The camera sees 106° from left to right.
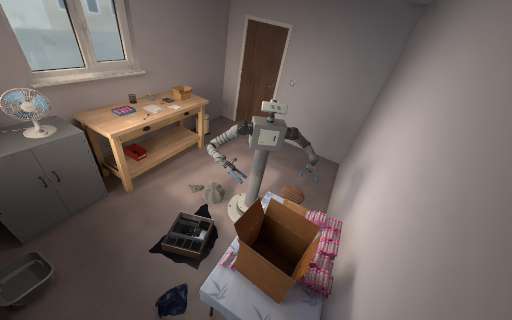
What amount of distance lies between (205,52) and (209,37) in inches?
9.79

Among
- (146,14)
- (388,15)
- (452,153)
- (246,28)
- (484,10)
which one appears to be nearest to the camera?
(452,153)

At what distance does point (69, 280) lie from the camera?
1635 millimetres

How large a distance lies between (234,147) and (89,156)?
216.0cm

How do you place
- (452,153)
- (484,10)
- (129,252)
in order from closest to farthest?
1. (452,153)
2. (484,10)
3. (129,252)

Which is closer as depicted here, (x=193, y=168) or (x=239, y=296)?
(x=239, y=296)

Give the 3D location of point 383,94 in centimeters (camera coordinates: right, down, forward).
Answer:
(170.9, -87.8, 259.5)

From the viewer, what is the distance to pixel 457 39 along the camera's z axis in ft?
3.586

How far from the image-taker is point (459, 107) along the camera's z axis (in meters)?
0.782

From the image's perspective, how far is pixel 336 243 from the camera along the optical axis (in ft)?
4.992

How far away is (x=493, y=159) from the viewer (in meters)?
0.523

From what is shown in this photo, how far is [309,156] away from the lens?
1916mm

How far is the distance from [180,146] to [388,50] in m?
3.363

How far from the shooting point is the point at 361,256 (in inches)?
41.00

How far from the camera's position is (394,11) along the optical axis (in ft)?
8.427

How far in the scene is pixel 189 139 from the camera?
3.197m

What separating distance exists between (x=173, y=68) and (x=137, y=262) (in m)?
2.626

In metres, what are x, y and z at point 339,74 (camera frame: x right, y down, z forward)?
(1.374, -1.407, 3.185)

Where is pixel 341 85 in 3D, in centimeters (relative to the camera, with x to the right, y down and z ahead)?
(143.3, -124.9, 324.5)

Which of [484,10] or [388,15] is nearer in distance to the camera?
[484,10]

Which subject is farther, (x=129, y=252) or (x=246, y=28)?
(x=246, y=28)

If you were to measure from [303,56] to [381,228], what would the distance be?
315.5 centimetres

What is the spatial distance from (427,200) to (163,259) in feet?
6.921
